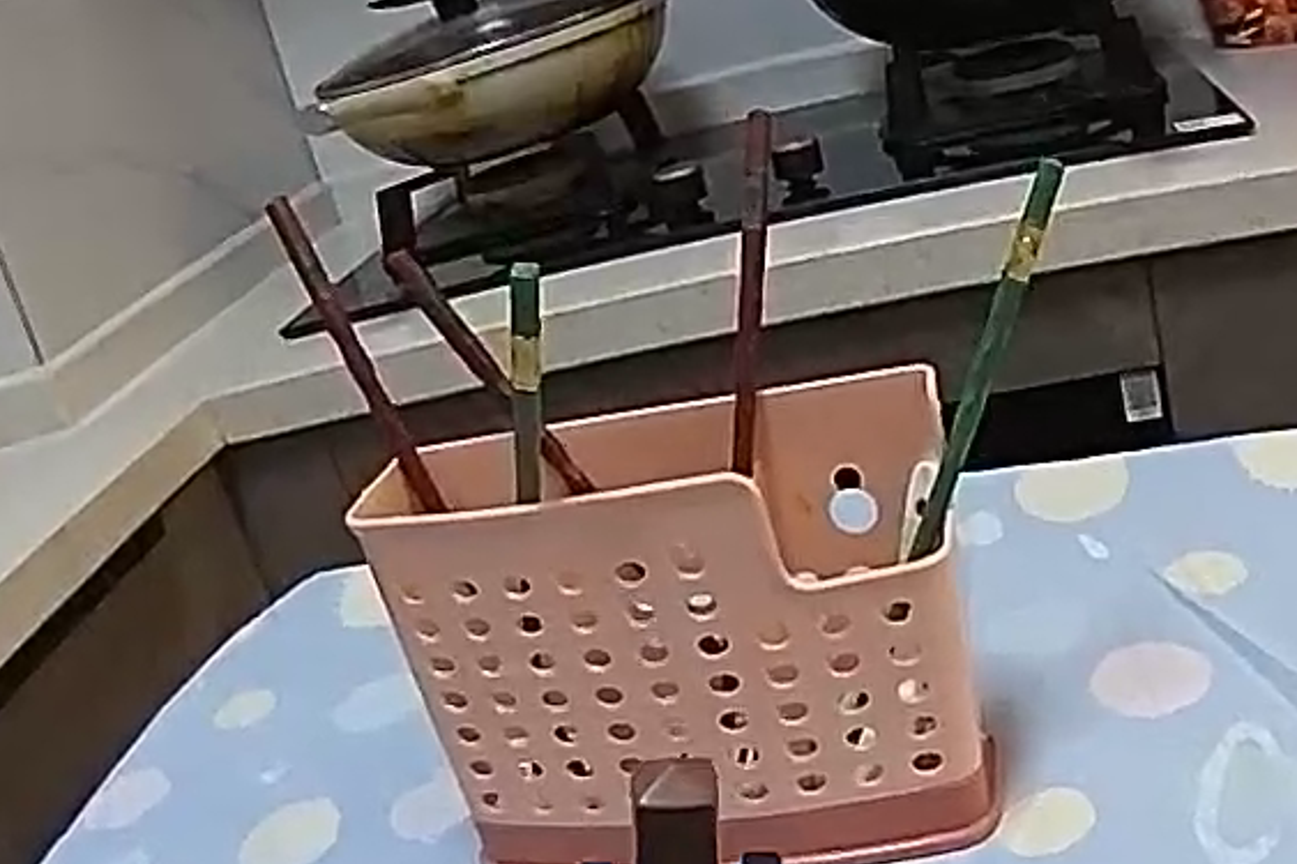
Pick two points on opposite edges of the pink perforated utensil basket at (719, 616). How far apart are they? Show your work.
Physical span ≈ 17.9 cm
Opposite edges: (419, 687), (961, 602)
Span in pixels = sqrt((961 - 419)^2 + (687 - 602)^2) = 549 px
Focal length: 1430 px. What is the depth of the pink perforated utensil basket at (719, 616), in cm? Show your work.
Distance = focal length * physical span / span in pixels = 1430 * 17.9 / 549 = 46.6 cm
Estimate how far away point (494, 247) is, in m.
1.160
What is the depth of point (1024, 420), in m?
0.941
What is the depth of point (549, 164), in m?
1.216
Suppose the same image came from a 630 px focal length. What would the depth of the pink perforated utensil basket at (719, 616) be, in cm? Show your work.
Distance = focal length * physical span / span in pixels = 630 * 17.9 / 549 = 20.5 cm
